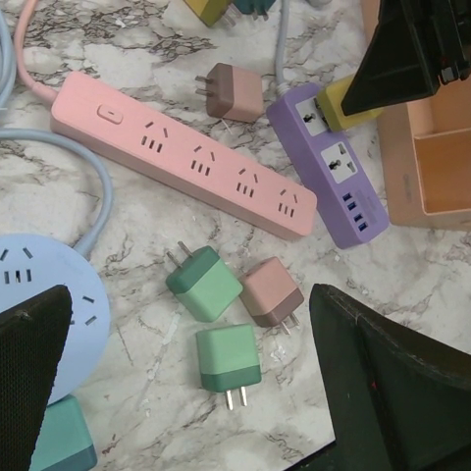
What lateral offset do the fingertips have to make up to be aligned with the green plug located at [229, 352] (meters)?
right 0.021 meters
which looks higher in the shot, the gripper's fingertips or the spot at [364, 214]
the spot at [364, 214]
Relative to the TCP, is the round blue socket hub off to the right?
no
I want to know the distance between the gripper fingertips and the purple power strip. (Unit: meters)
0.282 meters
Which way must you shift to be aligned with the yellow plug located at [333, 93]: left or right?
right
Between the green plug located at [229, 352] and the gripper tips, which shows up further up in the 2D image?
the gripper tips
